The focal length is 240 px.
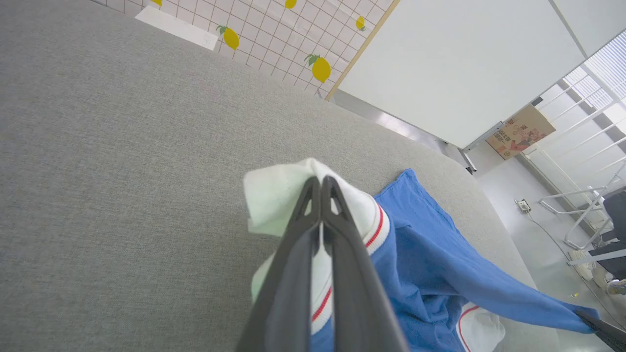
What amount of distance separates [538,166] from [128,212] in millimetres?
3842

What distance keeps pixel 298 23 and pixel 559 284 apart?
2.23m

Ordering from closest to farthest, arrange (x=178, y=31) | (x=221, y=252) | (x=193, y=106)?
(x=221, y=252) < (x=193, y=106) < (x=178, y=31)

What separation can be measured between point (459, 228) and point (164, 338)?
46.1cm

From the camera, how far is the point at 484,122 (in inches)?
58.98

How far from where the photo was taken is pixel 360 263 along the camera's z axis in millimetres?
61

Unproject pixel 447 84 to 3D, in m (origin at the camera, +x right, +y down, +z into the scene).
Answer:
(0.726, -0.438, 1.262)

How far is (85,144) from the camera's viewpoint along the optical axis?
0.20 metres

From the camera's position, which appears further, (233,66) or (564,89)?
(564,89)

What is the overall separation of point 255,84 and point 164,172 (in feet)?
0.71

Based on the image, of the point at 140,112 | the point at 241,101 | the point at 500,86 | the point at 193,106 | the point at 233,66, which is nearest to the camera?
the point at 140,112

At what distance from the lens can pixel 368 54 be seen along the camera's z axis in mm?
1099

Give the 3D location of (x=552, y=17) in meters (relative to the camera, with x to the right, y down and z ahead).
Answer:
(1.095, -0.676, 1.011)

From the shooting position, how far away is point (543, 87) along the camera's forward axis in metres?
1.31

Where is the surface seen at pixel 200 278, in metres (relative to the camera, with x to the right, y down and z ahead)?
(-0.089, 0.089, 0.187)

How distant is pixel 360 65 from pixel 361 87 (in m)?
0.12

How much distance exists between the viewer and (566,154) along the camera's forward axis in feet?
8.44

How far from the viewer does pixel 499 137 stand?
8.024ft

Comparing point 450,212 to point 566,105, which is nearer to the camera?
point 450,212

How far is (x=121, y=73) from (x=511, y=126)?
307.5 centimetres

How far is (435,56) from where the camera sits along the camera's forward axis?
113.3 cm

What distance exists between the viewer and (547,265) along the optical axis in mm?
1560

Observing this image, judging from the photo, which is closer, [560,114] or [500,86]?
[500,86]
